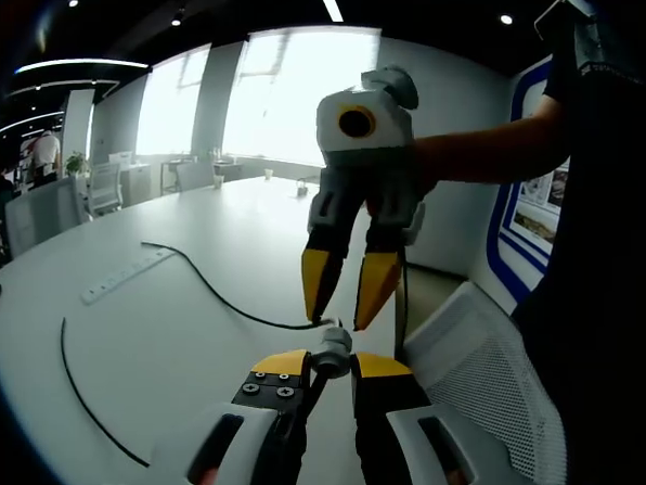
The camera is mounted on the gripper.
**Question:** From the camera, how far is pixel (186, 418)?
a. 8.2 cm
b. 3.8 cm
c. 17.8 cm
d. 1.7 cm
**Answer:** c.

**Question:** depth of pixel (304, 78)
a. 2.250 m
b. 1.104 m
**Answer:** a.

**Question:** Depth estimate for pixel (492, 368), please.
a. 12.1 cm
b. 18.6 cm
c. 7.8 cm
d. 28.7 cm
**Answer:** b.

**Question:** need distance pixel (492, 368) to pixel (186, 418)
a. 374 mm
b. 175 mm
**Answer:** a.

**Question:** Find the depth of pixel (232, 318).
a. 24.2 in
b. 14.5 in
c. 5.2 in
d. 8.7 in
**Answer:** b.

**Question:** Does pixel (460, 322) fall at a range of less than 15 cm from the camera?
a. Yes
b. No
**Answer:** b.

